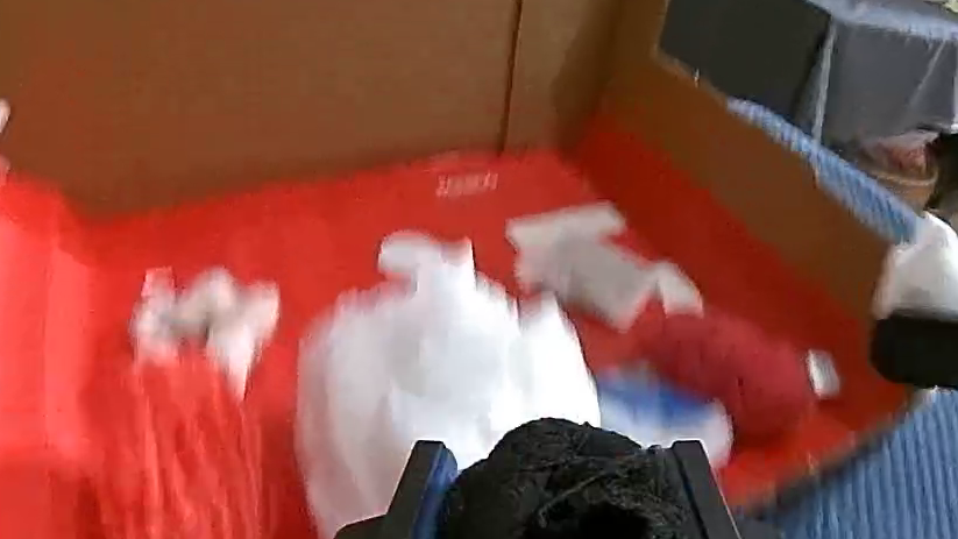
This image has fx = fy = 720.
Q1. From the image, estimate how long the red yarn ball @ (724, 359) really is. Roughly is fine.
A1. The estimated length of the red yarn ball @ (724, 359) is 7 cm.

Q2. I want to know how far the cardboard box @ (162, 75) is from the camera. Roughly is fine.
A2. From the lens, the cardboard box @ (162, 75) is about 29 cm away.

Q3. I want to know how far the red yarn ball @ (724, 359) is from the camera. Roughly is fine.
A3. The z-distance from the camera to the red yarn ball @ (724, 359) is 27 cm.

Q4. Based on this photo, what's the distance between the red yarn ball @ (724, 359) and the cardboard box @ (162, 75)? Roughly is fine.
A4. The vector from the red yarn ball @ (724, 359) to the cardboard box @ (162, 75) has a length of 28 cm.

